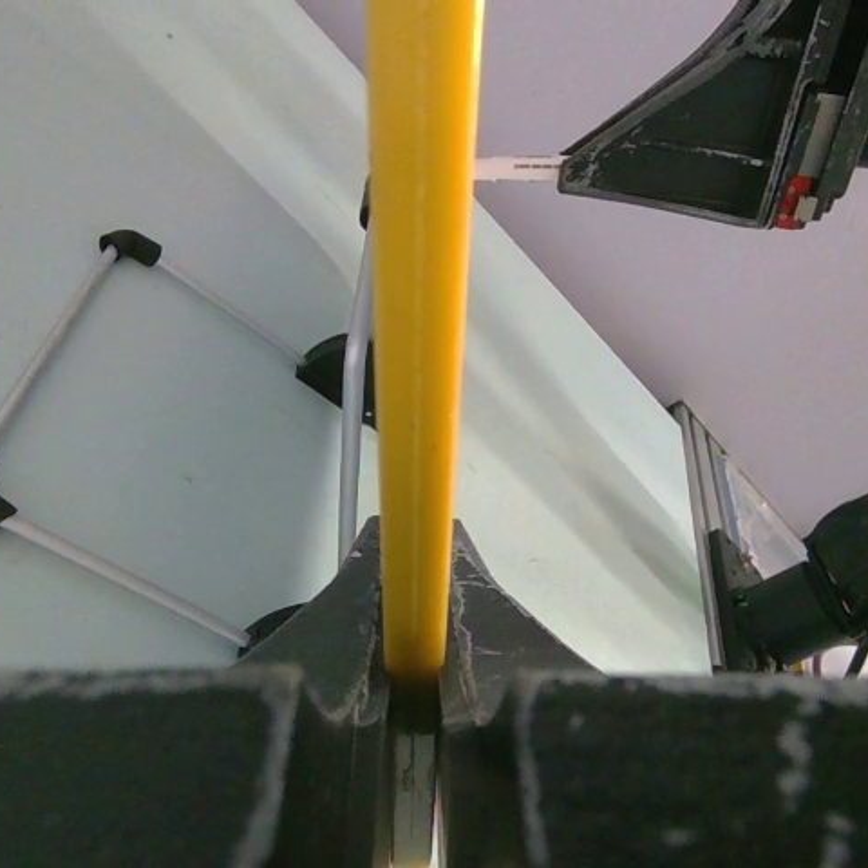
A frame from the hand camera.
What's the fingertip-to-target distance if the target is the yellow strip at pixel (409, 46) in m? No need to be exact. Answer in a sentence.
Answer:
I'd put it at 0.11 m.
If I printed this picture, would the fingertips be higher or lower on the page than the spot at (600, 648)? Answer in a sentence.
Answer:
In the picture, the fingertips appear higher than the spot at (600, 648).
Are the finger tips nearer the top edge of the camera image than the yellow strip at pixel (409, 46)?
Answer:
No.
